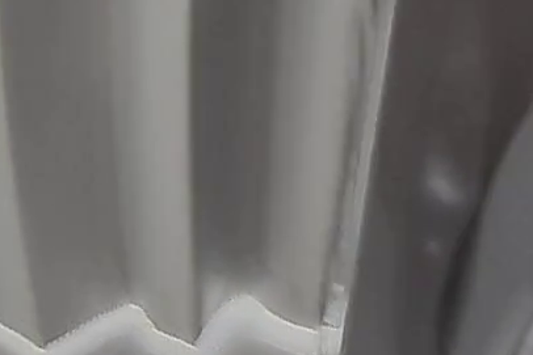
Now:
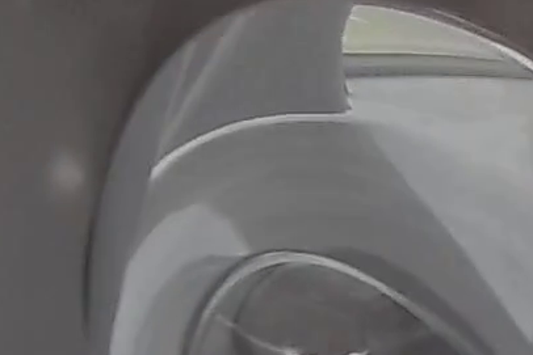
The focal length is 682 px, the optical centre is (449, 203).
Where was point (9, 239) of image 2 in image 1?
[383, 263]
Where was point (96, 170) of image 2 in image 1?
[463, 207]
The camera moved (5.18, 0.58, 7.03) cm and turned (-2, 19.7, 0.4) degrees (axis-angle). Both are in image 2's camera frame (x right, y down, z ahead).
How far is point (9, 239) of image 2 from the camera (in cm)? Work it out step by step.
In image 1: (383, 263)
Lens distortion: too large to triangulate
Estimated depth ~ 34.1 cm
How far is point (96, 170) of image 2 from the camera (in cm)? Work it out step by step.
In image 1: (463, 207)
Lens distortion: too large to triangulate
Estimated depth ~ 34.4 cm
